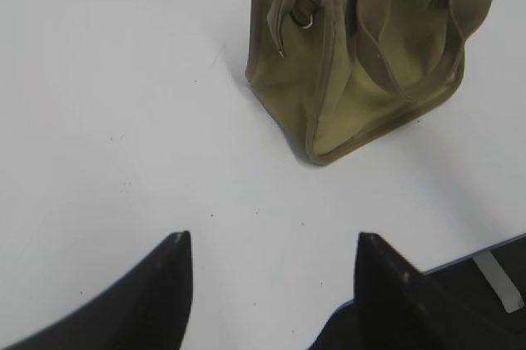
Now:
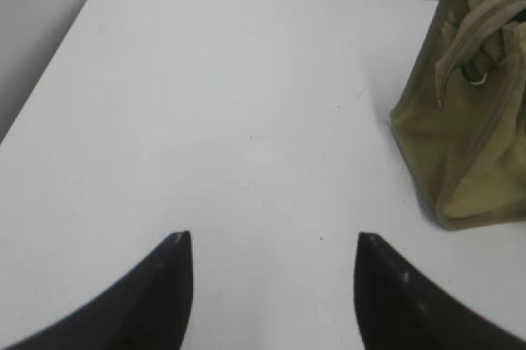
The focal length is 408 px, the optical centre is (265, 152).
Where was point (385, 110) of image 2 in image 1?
[241, 73]
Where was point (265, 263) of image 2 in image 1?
hidden
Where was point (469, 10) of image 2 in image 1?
out of view
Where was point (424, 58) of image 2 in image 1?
[256, 13]
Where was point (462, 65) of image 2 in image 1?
[289, 12]
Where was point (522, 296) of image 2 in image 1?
[394, 201]
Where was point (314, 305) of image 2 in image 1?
[224, 278]
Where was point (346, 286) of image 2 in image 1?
[249, 249]
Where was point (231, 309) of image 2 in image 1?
hidden
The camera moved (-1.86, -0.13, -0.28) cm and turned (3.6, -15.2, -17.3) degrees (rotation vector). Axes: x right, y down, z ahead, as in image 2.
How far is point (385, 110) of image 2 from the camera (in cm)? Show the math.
Match in image 1: (241, 73)
Lens distortion: small
Without the rotation = (241, 73) rotated by (-3.6, 15.2, 17.3) degrees = (370, 110)
Disparity in x = 370 - 385 = -15 px
Pixels from centre = 370 - 265 = 105 px
Depth = (focal length × move right - pixels from centre × move ahead) / disparity = (408 × (-1.86) - 105 × (-0.28)) / (-15) = (-758.88 - (-29.4)) / (-15) = -729.48 / (-15) = 48.6 cm
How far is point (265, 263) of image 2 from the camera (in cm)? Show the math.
Match in image 1: hidden, so can't triangulate
Depth ≈ 36.5 cm
